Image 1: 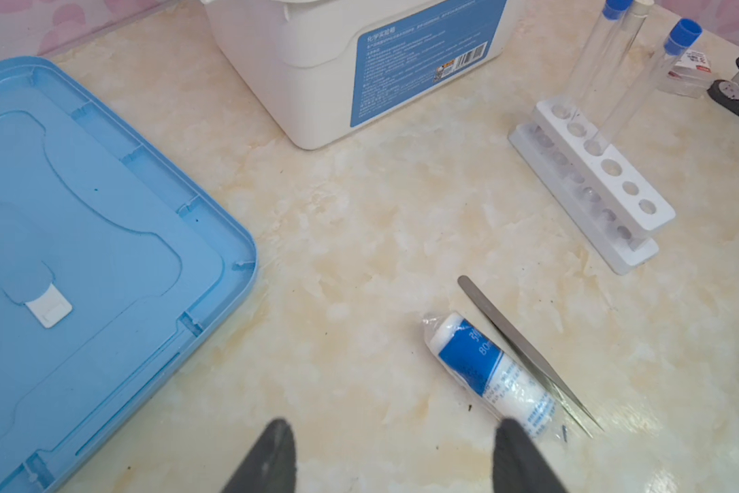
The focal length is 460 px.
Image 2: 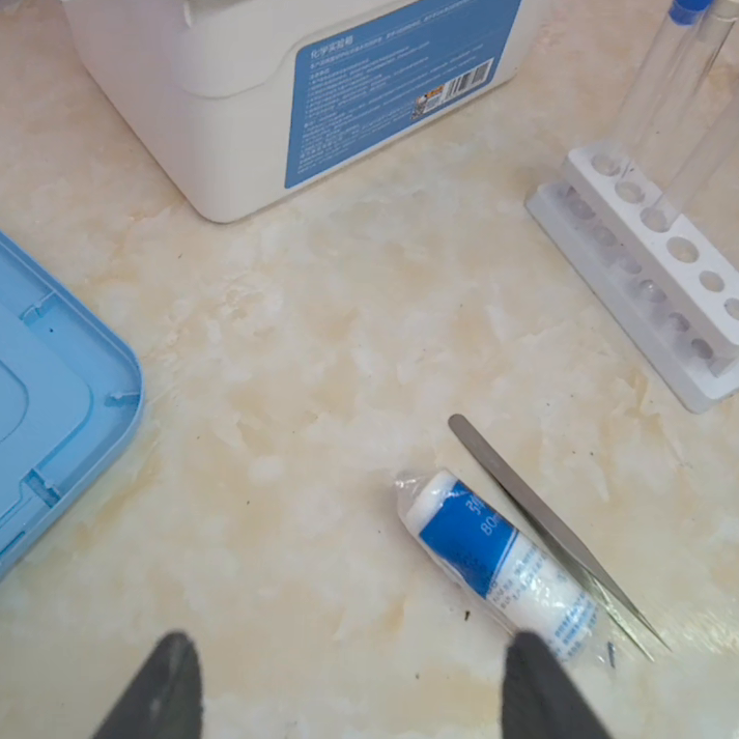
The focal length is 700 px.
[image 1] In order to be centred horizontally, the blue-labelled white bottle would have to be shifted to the left.
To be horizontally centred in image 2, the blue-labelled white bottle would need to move left.
